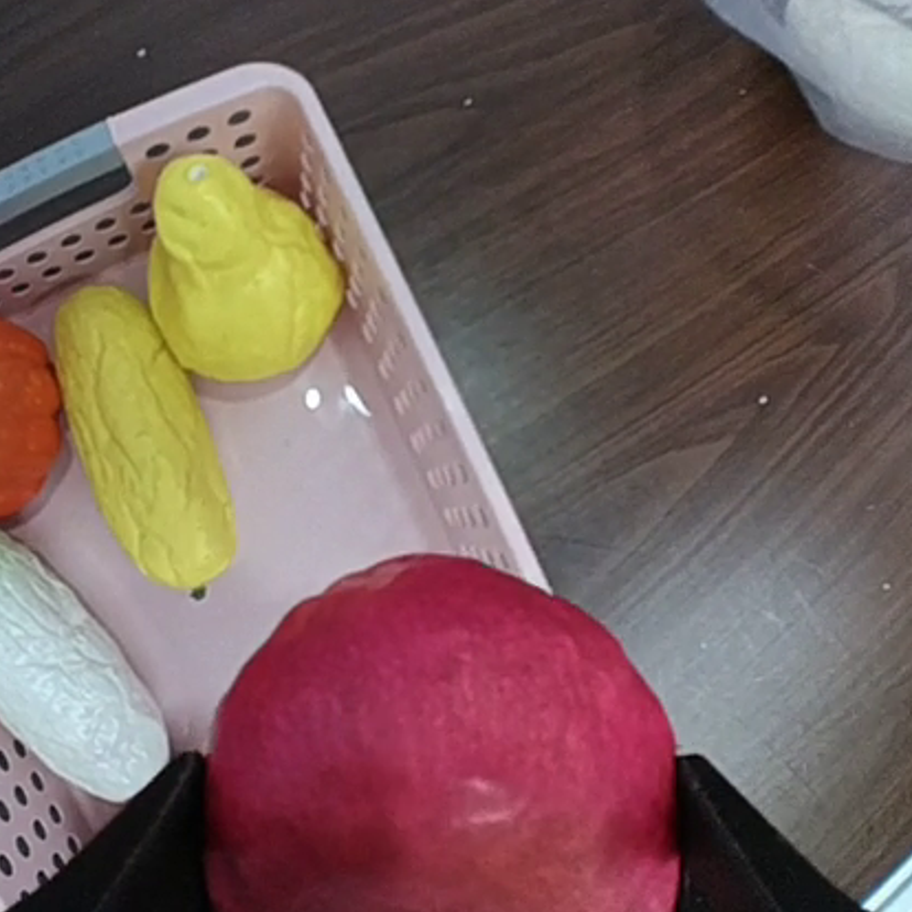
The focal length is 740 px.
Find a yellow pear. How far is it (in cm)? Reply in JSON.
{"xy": [245, 272], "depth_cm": 22.6}
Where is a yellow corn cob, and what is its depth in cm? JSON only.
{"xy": [144, 432], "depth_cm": 23.3}
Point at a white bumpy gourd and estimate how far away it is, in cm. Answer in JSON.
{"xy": [25, 657], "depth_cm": 21.3}
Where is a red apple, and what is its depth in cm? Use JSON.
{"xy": [439, 758], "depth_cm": 7.4}
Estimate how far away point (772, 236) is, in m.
0.329
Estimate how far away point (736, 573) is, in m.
0.307
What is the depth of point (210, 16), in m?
0.306
